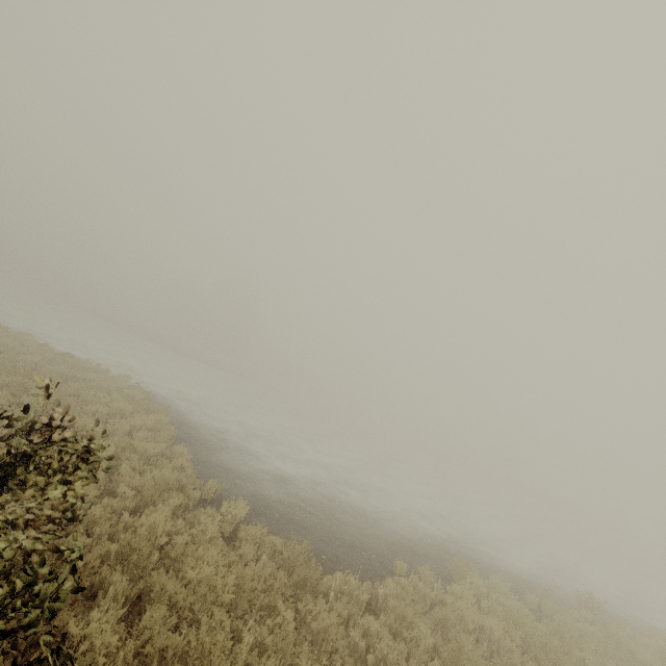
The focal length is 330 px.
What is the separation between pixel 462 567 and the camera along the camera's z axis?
30.3 feet

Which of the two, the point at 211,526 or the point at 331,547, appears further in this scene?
the point at 331,547

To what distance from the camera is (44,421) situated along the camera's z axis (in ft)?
10.6

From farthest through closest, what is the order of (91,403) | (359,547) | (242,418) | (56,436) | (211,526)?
(242,418)
(91,403)
(359,547)
(211,526)
(56,436)

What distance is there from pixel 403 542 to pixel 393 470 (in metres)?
15.7

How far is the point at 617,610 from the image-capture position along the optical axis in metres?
12.9

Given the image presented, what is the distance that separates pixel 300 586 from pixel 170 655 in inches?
102

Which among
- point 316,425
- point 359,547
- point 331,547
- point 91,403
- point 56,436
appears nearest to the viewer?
point 56,436

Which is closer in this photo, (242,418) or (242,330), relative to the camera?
(242,418)

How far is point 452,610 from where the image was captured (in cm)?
630

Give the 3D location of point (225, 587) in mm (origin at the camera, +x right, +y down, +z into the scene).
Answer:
(-1543, 3644, 4770)

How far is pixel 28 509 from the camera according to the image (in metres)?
2.76

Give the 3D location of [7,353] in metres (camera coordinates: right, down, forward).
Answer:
(-10.97, 0.68, 11.23)

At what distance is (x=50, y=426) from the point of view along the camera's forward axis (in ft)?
9.75

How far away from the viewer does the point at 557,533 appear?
1101 inches

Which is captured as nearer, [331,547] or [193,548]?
[193,548]

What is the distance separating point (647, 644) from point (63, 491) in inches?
586
